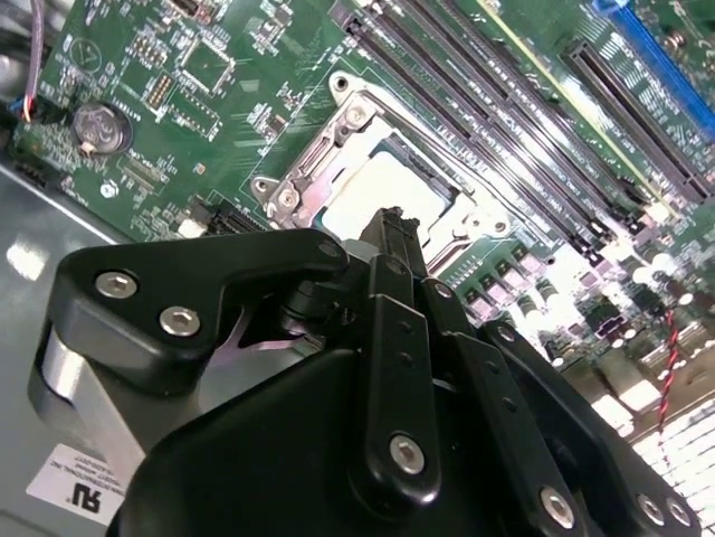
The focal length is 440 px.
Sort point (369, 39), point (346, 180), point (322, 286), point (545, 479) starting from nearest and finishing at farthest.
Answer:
1. point (545, 479)
2. point (322, 286)
3. point (369, 39)
4. point (346, 180)

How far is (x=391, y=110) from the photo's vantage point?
6.99 inches

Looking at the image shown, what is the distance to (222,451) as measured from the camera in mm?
60

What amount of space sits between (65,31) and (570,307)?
254 millimetres

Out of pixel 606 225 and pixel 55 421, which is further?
pixel 606 225

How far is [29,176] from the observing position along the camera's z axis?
192mm

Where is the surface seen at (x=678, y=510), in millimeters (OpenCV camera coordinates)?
(60, 46, 82)

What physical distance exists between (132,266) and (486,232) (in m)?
0.160

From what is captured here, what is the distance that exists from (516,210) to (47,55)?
20.8 centimetres

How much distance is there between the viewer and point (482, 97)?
0.175m

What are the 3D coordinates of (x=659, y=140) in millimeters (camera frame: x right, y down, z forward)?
(121, -50, 175)

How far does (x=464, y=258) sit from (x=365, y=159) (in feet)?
0.223

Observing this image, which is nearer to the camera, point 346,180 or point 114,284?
point 114,284

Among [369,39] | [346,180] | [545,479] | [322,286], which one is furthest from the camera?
[346,180]

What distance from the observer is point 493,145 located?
0.183 meters

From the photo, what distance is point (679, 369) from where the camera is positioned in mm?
214

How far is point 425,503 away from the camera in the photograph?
6.0 centimetres

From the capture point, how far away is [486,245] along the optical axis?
0.207 m

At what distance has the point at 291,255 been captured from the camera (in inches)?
4.09

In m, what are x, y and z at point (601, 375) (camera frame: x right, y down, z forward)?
(0.125, 0.056, 0.223)

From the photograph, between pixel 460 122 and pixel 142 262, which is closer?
pixel 142 262

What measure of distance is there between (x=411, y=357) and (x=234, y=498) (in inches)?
1.61

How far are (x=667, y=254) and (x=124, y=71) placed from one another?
0.249 metres
